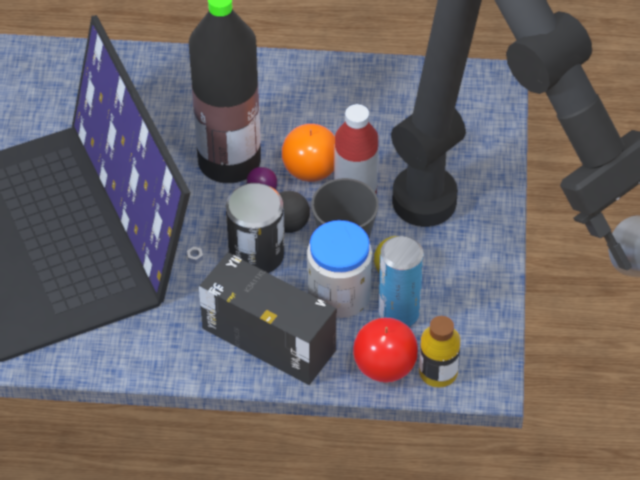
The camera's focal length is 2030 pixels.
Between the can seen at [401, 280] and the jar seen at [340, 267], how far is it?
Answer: 0.08 m
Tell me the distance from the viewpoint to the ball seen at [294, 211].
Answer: 2.68 m
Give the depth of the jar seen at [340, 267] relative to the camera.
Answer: 2.55 m
